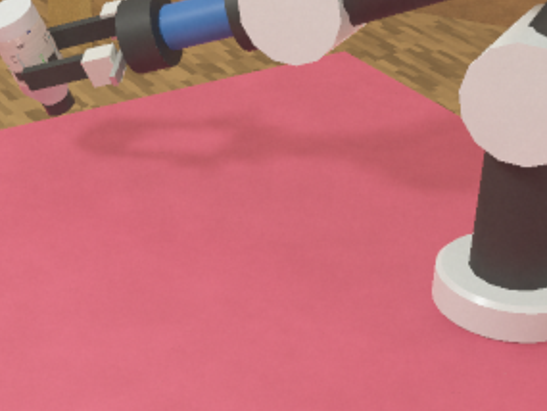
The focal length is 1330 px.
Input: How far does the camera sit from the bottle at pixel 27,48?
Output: 120.2 cm
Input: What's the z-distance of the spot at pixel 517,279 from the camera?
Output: 105.4 cm
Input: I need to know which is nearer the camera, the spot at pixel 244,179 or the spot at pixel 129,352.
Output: the spot at pixel 129,352
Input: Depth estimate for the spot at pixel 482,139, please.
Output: 99.7 cm
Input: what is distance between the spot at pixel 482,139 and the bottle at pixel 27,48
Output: 44.0 cm
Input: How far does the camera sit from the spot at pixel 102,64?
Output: 117.1 cm
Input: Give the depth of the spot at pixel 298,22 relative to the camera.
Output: 110.4 cm
